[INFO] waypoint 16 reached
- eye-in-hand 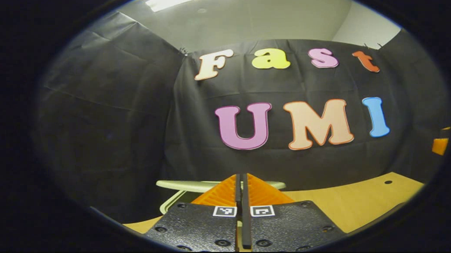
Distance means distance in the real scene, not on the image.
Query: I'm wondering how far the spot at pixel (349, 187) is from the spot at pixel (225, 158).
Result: Straight line: 77.7 centimeters.
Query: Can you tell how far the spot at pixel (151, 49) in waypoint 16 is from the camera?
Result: Approximately 69.6 centimeters.
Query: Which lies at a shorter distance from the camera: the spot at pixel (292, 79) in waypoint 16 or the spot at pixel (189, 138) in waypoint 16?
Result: Closer: the spot at pixel (292, 79) in waypoint 16
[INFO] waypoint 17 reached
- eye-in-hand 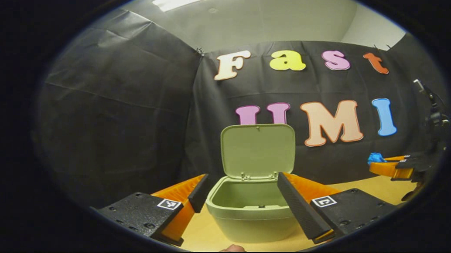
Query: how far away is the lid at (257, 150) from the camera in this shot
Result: Depth: 34.0 centimeters.
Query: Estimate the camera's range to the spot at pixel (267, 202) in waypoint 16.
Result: I'd say 8.8 centimeters.
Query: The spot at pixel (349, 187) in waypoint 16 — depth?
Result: Roughly 47.1 centimeters from the viewpoint.
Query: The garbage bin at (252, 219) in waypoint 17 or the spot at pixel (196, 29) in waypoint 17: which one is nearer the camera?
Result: It's the garbage bin at (252, 219) in waypoint 17.
